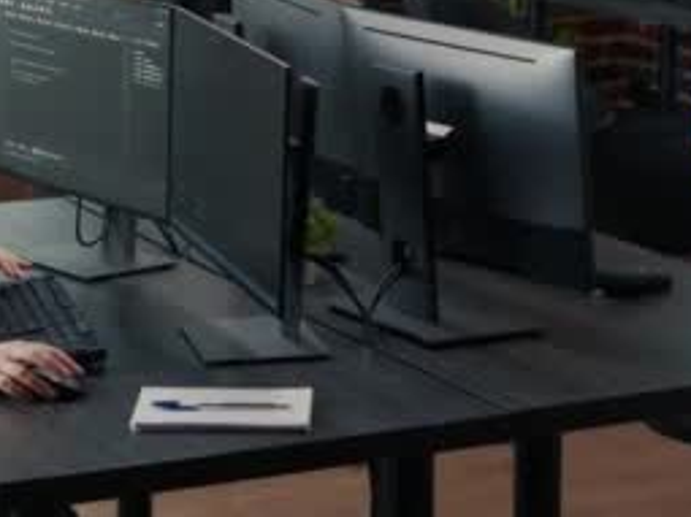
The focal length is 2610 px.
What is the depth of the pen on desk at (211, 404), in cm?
302.1
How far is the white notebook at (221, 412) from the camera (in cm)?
300.8
